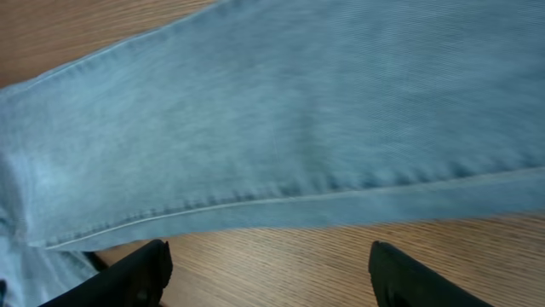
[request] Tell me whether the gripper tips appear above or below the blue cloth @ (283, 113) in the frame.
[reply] Below
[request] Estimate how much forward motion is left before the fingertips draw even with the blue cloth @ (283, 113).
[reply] About 111 millimetres
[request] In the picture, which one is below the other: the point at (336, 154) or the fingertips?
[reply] The fingertips
